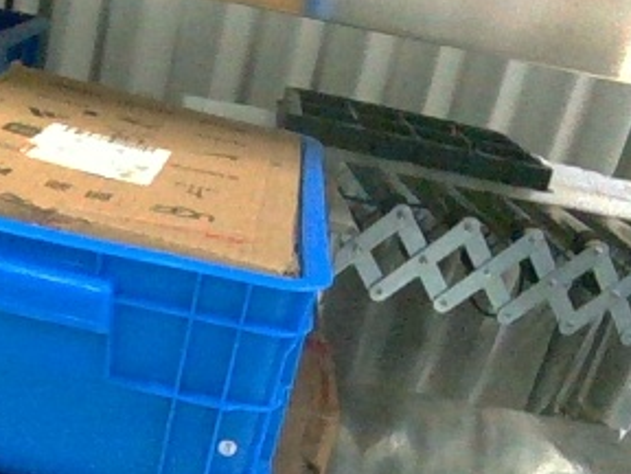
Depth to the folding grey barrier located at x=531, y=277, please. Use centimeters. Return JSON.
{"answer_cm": 151.3}

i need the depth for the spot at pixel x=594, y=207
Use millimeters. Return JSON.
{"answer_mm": 1668}

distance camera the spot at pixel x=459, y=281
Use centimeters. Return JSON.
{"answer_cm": 147.6}

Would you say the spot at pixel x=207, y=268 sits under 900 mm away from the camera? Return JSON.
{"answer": true}

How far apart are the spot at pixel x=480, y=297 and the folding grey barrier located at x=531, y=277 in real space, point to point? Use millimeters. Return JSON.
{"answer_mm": 87}

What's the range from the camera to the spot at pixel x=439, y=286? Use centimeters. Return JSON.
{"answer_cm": 146.4}

